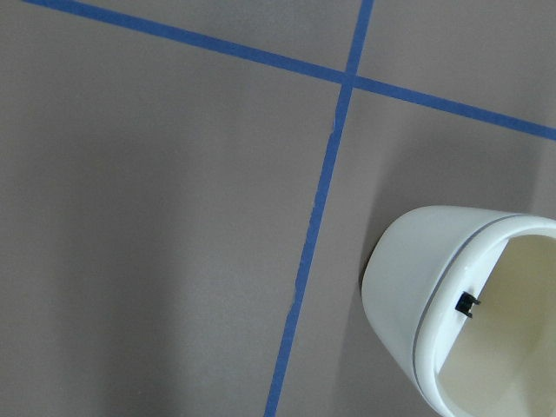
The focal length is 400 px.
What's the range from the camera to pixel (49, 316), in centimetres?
32.8
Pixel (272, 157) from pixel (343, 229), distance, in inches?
3.4
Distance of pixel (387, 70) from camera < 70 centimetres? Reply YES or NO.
YES
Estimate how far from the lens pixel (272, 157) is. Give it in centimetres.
33.5
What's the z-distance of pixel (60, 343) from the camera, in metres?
0.331
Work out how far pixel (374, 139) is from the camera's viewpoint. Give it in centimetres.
34.3
